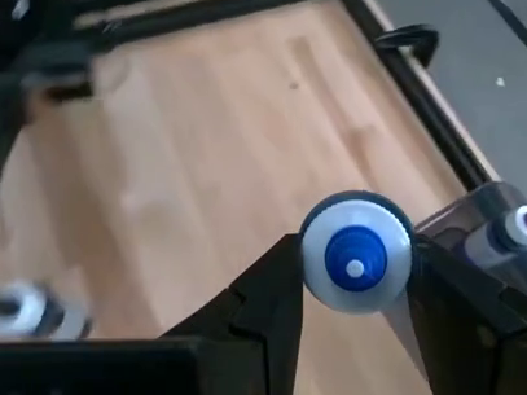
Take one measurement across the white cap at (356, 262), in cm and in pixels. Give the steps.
Physical span ≈ 2.7 cm
Edge pixels: (356, 198), (356, 312)
Span in the image = 312 - 198 = 114 px
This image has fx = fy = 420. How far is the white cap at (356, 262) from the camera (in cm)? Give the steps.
Distance = focal length * physical span / span in the image = 420 * 2.7 / 114 = 9.9 cm
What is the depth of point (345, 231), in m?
0.096
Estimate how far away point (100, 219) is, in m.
0.365
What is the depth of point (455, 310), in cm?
7.2
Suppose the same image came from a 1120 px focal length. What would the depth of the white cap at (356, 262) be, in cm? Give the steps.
Distance = focal length * physical span / span in the image = 1120 * 2.7 / 114 = 26.5 cm
